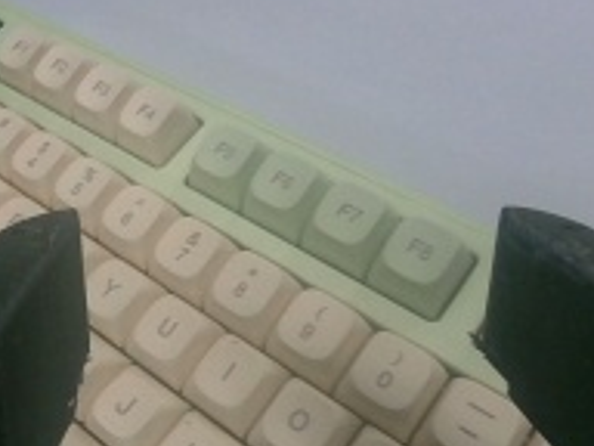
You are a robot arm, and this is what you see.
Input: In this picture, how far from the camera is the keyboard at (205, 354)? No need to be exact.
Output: Approx. 147 mm
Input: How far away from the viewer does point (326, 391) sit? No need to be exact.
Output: Approx. 143 mm
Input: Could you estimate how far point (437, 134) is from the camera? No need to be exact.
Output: Approx. 225 mm
